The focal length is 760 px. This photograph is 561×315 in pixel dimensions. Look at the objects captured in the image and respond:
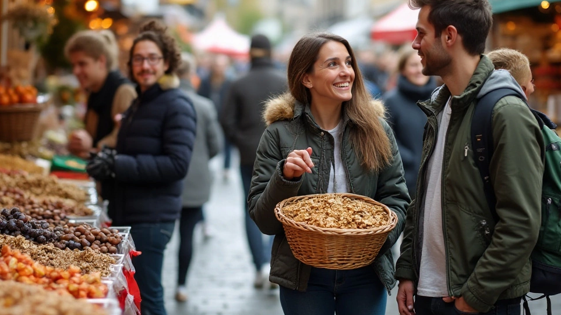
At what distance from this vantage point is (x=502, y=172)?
2833mm

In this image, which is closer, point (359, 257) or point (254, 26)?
point (359, 257)

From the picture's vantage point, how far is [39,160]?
7.14 metres

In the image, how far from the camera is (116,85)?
6109mm

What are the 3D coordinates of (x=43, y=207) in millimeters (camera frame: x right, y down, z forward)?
(-1455, 307, 4644)

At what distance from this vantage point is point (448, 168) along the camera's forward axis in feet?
10.0

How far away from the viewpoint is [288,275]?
344 centimetres

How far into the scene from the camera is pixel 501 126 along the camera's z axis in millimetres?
2852

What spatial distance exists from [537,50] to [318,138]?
9.03 metres

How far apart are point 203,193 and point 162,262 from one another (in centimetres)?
217

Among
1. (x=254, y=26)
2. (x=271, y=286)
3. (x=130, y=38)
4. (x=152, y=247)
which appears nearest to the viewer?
(x=152, y=247)

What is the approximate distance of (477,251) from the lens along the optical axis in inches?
116

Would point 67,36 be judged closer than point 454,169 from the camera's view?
No

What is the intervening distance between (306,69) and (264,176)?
1.83 feet

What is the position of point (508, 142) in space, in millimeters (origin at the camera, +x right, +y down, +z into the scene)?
(835, -54, 2820)

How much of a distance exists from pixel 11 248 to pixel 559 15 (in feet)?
32.1

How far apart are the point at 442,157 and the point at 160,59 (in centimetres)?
245

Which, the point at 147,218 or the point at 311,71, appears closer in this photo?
the point at 311,71

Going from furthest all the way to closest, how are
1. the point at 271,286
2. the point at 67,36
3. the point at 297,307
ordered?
the point at 67,36, the point at 271,286, the point at 297,307

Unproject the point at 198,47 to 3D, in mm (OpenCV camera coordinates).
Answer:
(-2640, -3573, 24587)

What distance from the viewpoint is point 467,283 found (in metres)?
2.92

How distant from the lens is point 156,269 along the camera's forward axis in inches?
191

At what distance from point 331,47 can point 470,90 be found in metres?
0.86
